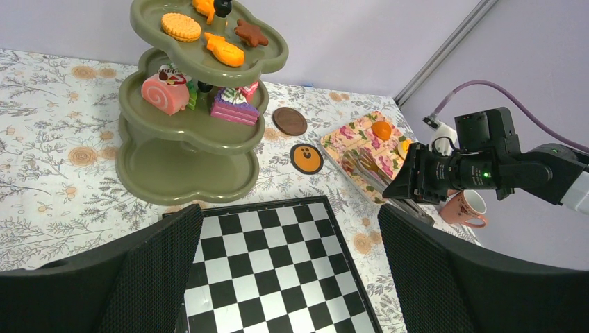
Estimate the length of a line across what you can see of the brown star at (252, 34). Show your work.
Actual size ≈ 5.1 cm
Endpoints: (237, 21), (264, 45)
Size in pixels = √((264 − 237)² + (45 − 21)²) = 36 px
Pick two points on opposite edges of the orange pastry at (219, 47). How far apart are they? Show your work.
Actual size ≈ 6.0 cm
Endpoints: (204, 37), (242, 63)
Size in pixels = √((242 − 204)² + (63 − 37)²) = 46 px
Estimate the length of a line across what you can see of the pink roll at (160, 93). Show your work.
Actual size ≈ 6.4 cm
Endpoints: (142, 86), (187, 103)
Size in pixels = √((187 − 142)² + (103 − 86)²) = 48 px
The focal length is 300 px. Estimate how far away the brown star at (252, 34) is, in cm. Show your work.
Depth = focal length × actual size / size in pixels = 300 × 5.1 / 36 = 42.5 cm
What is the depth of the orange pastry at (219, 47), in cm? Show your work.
Depth = focal length × actual size / size in pixels = 300 × 6.0 / 46 = 39.1 cm
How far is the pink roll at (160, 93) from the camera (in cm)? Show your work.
Depth = focal length × actual size / size in pixels = 300 × 6.4 / 48 = 40.0 cm
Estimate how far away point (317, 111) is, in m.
0.80
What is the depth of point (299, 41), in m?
0.72
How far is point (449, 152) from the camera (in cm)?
53.6
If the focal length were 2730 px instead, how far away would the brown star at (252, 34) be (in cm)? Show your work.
Depth = focal length × actual size / size in pixels = 2730 × 5.1 / 36 = 386.7 cm
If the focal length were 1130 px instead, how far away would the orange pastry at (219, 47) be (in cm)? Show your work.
Depth = focal length × actual size / size in pixels = 1130 × 6.0 / 46 = 147.4 cm
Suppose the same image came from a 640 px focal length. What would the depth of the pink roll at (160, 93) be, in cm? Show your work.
Depth = focal length × actual size / size in pixels = 640 × 6.4 / 48 = 85.3 cm
